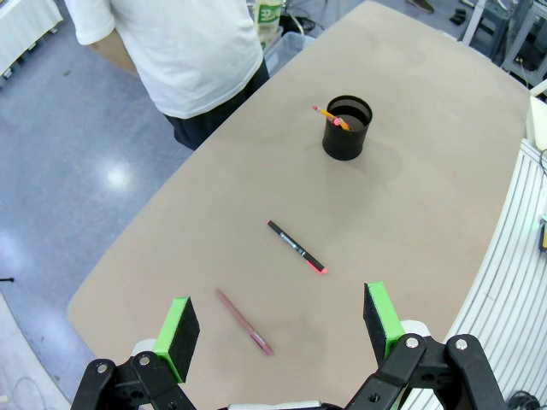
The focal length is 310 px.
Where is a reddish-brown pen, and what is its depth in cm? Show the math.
Position in the image: (244, 322)
Endpoints: (215, 289), (271, 355)
Size in pixels = sqrt((271 - 215)**2 + (355 - 289)**2) = 87 px
Physical size ~ 14.4 cm
Depth = focal length * physical size / size in pixels = 310 * 14.4 / 87 = 51.3 cm
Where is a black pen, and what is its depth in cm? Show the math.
Position in the image: (297, 246)
Endpoints: (269, 221), (325, 274)
Size in pixels = sqrt((325 - 269)**2 + (274 - 221)**2) = 77 px
Physical size ~ 13.5 cm
Depth = focal length * physical size / size in pixels = 310 * 13.5 / 77 = 54.4 cm
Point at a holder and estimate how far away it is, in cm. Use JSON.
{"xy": [344, 146], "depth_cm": 55.3}
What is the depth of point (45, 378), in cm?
126.4
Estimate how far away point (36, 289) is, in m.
1.48
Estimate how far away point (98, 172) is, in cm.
174.9
